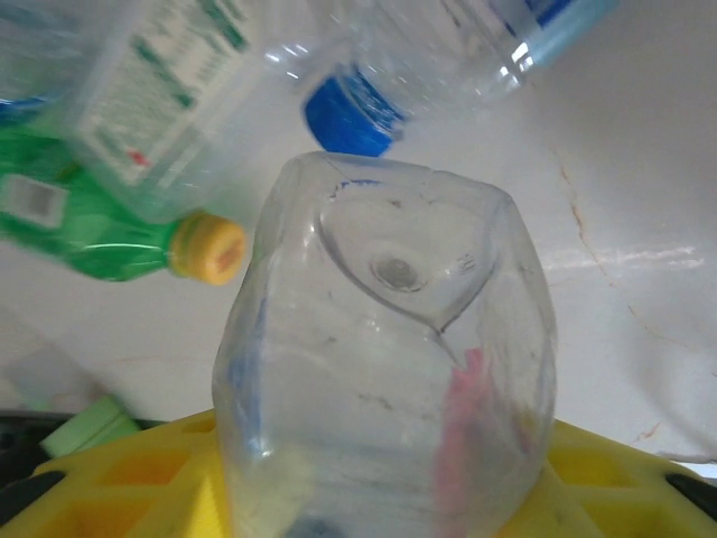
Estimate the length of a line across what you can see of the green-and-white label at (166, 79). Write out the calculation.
Real size: about 3.1 cm
Edges: (124, 52), (206, 104)
Size in the image = sqrt((206 - 124)^2 + (104 - 52)^2) = 97 px
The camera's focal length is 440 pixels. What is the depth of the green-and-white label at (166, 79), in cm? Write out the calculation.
Distance = focal length * real size / size in the image = 440 * 3.1 / 97 = 14.1 cm
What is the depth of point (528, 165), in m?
0.167
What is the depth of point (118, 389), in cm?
32.5
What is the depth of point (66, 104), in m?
0.154
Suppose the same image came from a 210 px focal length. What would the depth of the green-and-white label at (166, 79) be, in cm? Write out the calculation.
Distance = focal length * real size / size in the image = 210 * 3.1 / 97 = 6.7 cm
